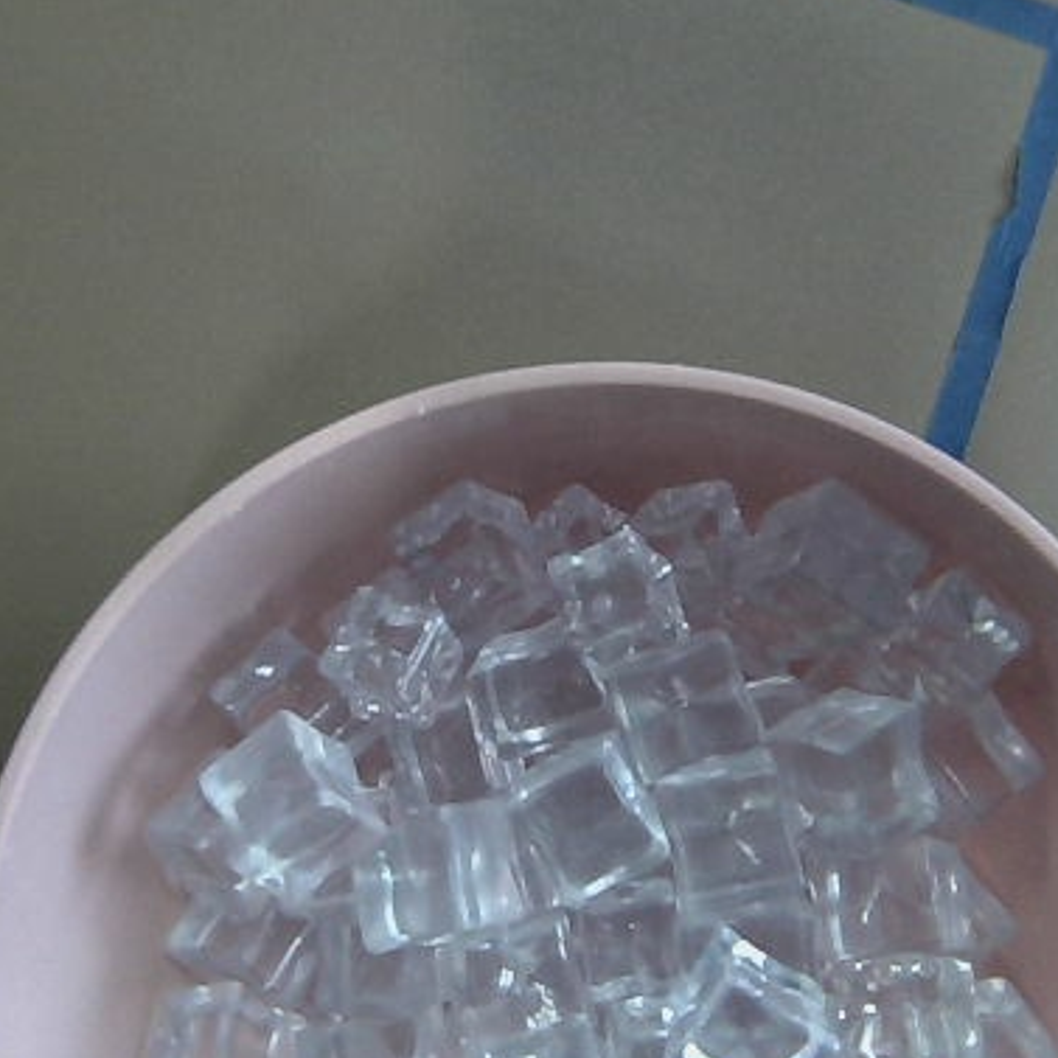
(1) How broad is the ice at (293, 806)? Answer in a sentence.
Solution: Measured across, the ice at (293, 806) comes to 0.027 m.
